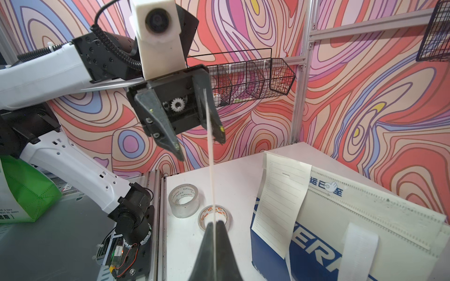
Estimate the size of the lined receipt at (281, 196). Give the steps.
Real size ≈ 14.2 cm
Edge pixels: (272, 248), (288, 158)
Size in the image = √((288 - 272)² + (248 - 158)²) = 91 px
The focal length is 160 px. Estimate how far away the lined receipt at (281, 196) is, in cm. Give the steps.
Distance = focal length · real size / size in the image = 160 · 14.2 / 91 = 25.0 cm
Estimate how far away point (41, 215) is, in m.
0.54
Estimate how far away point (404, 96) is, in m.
0.46
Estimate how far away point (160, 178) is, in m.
0.68
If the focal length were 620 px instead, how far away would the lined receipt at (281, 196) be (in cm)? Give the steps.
Distance = focal length · real size / size in the image = 620 · 14.2 / 91 = 96.7 cm
